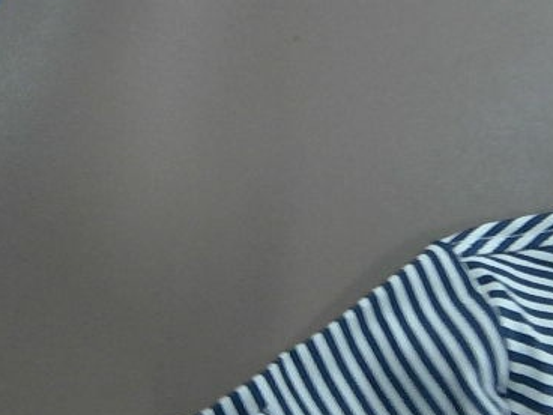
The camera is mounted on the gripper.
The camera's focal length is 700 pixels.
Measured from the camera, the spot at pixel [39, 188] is 0.249 meters away.
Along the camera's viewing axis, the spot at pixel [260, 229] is 0.253 meters out.
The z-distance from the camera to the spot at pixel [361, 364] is 0.237 meters.
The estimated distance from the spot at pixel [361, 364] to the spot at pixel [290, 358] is 0.024 meters.
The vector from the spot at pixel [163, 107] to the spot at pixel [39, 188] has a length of 0.055 meters.
